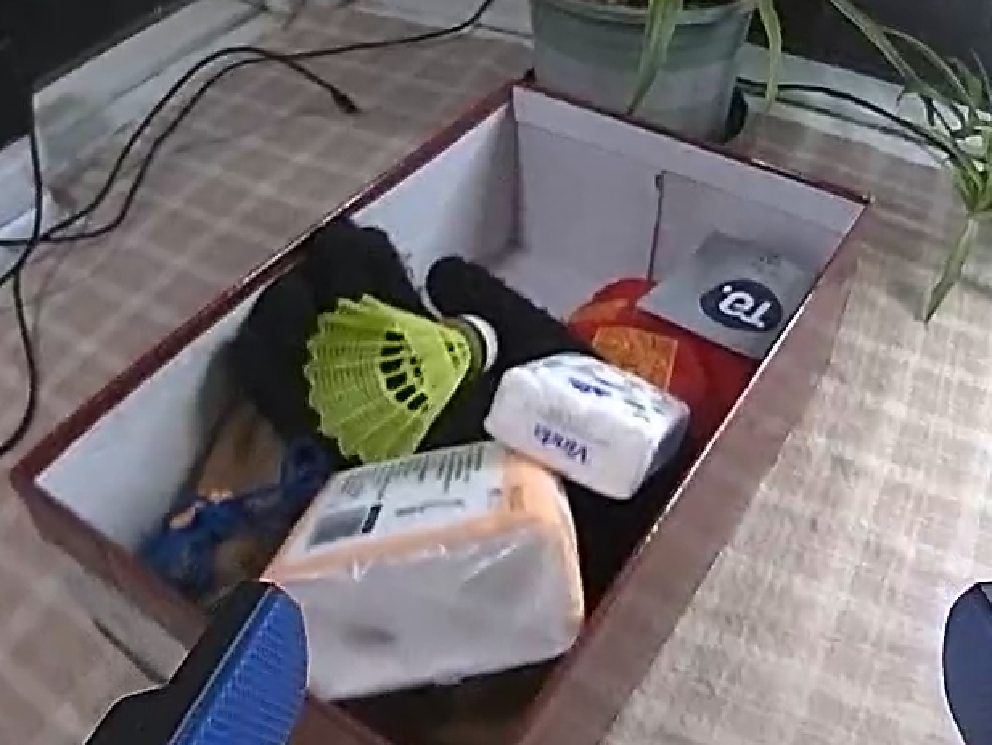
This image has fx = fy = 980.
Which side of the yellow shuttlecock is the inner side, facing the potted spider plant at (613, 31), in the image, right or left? Right
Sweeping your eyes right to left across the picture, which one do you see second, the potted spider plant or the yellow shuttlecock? The yellow shuttlecock
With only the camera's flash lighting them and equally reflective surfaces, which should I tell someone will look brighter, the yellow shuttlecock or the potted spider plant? The yellow shuttlecock
